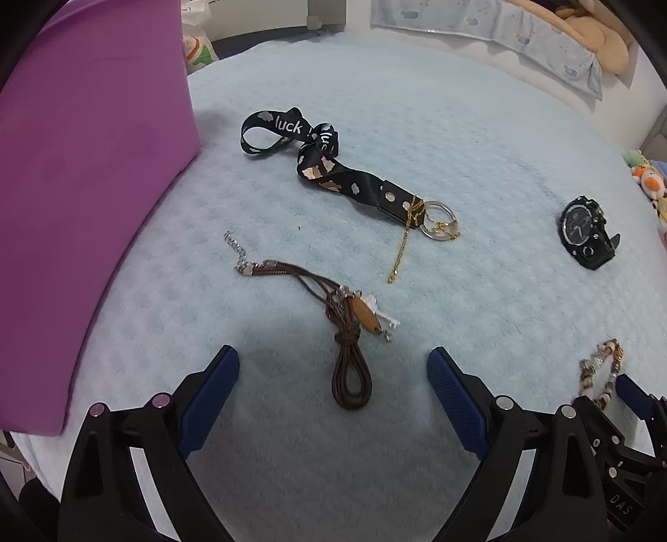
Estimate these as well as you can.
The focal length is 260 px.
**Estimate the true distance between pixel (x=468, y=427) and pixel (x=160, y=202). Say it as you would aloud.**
Two hundred forty-five millimetres.

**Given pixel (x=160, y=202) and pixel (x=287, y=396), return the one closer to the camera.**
Pixel (x=287, y=396).

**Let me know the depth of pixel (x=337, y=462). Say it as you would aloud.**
Ninety millimetres.

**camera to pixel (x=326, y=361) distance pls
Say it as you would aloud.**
One hundred thirteen millimetres.

